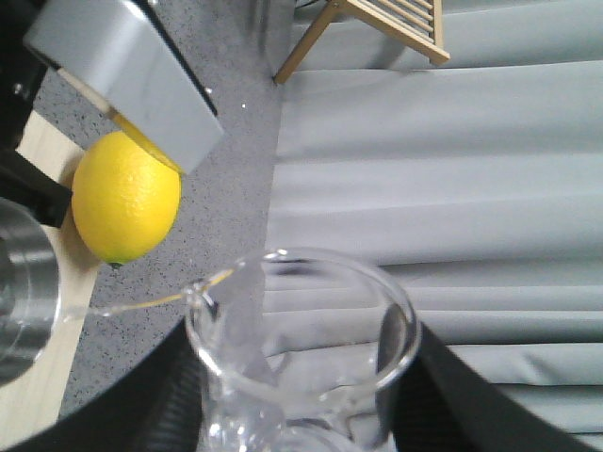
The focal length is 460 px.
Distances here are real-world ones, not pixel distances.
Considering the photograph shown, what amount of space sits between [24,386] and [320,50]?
0.691m

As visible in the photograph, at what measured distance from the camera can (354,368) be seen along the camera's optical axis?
0.127m

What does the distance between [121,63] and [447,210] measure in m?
0.570

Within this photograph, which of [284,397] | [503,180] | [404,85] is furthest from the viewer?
[404,85]

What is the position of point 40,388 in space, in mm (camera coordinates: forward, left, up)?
(274, 155, -102)

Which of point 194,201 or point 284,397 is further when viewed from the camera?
point 194,201

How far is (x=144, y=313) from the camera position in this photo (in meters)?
0.404

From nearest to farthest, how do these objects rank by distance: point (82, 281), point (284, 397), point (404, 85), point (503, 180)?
point (284, 397) < point (82, 281) < point (503, 180) < point (404, 85)

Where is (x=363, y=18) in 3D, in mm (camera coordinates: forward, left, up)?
(614, -77, 261)

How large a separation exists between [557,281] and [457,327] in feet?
0.487

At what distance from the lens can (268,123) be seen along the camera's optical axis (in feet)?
2.349

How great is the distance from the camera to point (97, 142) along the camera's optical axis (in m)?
0.290

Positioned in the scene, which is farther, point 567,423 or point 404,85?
point 404,85

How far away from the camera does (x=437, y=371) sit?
8.5 cm

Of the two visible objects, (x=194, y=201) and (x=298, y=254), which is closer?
(x=298, y=254)

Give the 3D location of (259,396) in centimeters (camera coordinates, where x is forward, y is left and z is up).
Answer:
(8.6, 0.8, -3.4)

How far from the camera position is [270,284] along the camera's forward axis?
0.130 metres

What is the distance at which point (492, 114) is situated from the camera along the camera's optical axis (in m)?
0.670

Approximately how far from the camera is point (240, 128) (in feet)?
2.009

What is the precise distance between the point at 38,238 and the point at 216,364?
0.433 feet

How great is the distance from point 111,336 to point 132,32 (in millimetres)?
313

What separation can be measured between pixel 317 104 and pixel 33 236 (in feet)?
2.044

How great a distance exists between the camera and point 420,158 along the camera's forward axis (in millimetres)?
710
